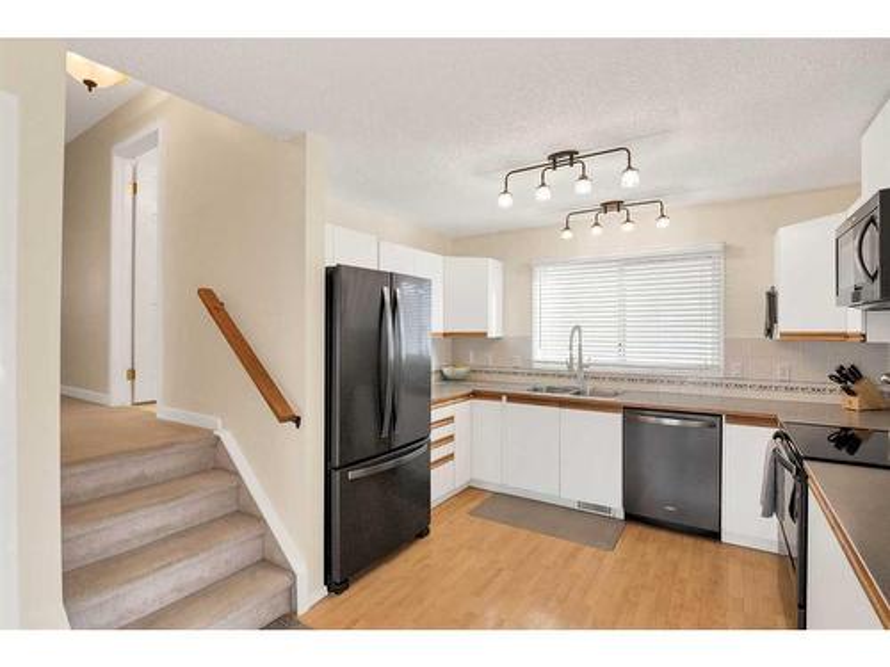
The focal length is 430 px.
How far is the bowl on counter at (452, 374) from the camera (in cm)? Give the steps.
Opposite edges: (438, 371), (470, 372)
Physical size ≈ 32.6 cm
Apparent size = √((470 - 438)² + (372 - 371)²) = 32 px
Depth = focal length × physical size / apparent size = 430 × 32.6 / 32 = 438.1 cm
